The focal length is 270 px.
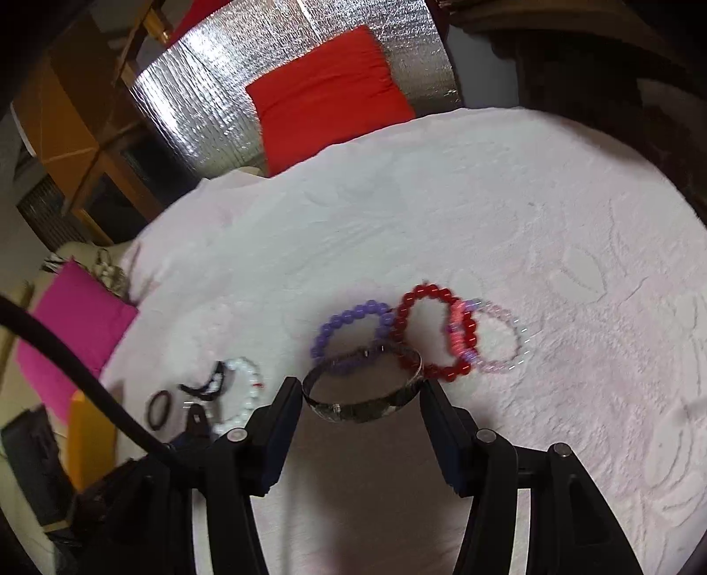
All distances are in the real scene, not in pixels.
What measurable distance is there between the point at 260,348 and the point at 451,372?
0.498 feet

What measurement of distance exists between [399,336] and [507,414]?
81mm

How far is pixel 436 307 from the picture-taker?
0.174 meters

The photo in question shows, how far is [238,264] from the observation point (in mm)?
321

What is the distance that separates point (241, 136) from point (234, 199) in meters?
0.469

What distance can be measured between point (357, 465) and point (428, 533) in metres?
0.056

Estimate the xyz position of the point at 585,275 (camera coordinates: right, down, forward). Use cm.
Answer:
(15.8, -2.5, 13.9)

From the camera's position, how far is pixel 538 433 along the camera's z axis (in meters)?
0.108

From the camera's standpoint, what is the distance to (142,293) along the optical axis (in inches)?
20.86

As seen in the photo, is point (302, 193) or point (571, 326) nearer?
point (571, 326)

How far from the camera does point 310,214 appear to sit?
1.035ft

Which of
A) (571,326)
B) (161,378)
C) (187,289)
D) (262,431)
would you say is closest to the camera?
(262,431)

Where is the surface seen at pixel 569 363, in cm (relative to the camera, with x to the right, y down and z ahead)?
(12.0, 3.0, 11.9)

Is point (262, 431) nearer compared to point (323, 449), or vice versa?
point (262, 431)

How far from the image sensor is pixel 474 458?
0.070m

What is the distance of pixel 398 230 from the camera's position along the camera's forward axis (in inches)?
9.12

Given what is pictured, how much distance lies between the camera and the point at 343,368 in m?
0.168
